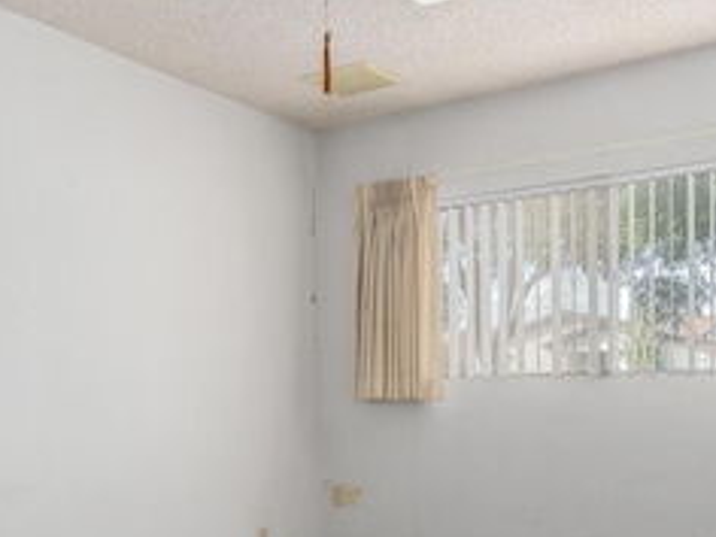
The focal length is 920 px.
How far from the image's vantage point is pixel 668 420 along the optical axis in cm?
417

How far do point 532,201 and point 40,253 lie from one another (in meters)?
2.39

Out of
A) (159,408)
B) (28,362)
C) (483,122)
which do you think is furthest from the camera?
(483,122)

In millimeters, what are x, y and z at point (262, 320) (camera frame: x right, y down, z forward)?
(-512, 282, 4829)

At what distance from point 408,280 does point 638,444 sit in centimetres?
139

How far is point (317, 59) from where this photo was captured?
4216mm

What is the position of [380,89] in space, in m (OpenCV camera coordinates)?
(0.09, -0.85, 4.64)

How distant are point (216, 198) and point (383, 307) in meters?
1.05

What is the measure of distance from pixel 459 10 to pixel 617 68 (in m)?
1.10

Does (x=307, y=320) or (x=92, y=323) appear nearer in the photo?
(x=92, y=323)

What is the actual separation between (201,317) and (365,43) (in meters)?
1.46

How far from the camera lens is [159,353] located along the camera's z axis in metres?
4.14

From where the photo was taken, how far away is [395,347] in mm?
4839

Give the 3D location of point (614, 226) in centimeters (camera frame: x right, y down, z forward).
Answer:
(117, -18, 446)

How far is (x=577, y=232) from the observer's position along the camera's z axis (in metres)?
4.55

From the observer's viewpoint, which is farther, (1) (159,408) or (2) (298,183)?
(2) (298,183)

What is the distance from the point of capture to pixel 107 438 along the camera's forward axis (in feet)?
12.4

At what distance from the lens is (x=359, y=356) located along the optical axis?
4957mm

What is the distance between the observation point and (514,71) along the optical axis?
447 cm

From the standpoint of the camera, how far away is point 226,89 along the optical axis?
4.59 meters

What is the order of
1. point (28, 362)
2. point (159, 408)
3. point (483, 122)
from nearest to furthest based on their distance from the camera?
point (28, 362), point (159, 408), point (483, 122)

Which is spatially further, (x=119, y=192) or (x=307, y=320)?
(x=307, y=320)

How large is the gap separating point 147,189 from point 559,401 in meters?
2.17
